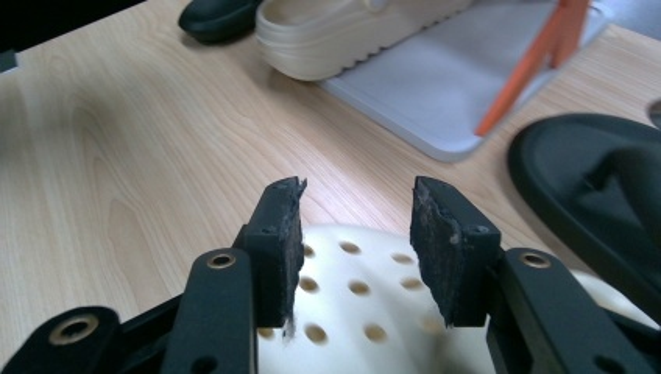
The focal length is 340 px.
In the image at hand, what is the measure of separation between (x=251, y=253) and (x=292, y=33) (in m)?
0.239

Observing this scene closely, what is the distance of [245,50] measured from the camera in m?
0.373

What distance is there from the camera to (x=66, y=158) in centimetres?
30.7

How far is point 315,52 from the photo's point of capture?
282 mm

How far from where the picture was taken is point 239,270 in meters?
0.066

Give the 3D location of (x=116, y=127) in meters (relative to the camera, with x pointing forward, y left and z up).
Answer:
(0.323, 0.205, 0.057)

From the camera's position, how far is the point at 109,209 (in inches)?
10.49

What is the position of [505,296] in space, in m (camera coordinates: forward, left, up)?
(0.067, -0.035, -0.022)

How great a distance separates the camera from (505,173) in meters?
0.245

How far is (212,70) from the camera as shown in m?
0.357

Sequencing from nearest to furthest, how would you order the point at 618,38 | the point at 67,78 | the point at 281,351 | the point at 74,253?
the point at 281,351, the point at 74,253, the point at 618,38, the point at 67,78

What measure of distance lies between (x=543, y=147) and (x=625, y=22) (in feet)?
0.749

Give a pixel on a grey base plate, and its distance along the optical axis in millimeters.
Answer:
(454, 86), 288 millimeters

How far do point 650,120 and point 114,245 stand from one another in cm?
41.6

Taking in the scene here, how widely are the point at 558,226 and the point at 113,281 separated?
0.293 m

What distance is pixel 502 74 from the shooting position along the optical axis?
292mm

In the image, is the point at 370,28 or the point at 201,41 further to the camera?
the point at 201,41

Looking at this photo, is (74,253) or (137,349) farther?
(74,253)
